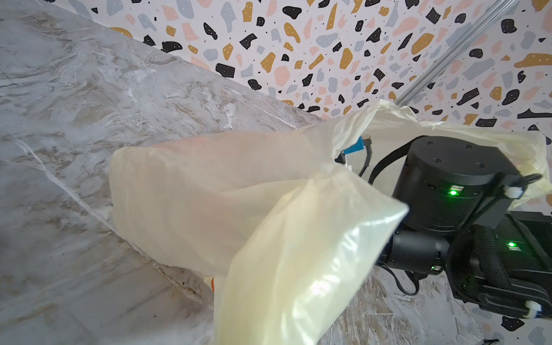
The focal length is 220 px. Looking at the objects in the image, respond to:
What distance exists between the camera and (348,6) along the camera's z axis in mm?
615

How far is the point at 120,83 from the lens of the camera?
1.298ft

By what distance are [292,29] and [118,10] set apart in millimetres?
408

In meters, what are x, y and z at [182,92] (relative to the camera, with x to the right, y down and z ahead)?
(-0.205, -0.162, 0.481)

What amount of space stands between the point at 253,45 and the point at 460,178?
0.586 m

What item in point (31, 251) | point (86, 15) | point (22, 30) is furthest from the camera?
point (86, 15)

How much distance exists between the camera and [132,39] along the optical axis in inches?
19.23

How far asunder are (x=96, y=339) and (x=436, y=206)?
0.328 meters

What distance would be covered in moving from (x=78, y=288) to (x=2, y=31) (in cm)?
40.0

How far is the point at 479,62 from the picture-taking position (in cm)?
76.3

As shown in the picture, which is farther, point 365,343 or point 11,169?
point 365,343

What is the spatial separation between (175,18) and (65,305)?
0.557 meters

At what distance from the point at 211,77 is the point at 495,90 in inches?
32.86

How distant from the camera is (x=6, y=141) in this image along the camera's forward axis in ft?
0.808

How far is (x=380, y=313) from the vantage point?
437mm

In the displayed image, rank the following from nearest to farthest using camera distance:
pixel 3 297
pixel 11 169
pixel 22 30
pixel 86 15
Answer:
pixel 3 297, pixel 11 169, pixel 22 30, pixel 86 15

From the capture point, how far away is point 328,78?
0.761 metres

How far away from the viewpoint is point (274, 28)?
60.2 centimetres

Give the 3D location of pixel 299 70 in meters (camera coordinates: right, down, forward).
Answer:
(0.071, -0.294, 0.713)

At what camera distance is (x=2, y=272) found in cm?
18.7

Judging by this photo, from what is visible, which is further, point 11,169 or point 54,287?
point 11,169

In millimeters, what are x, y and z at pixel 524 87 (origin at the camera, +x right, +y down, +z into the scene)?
(686, -221, 683)

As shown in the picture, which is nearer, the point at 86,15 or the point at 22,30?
the point at 22,30
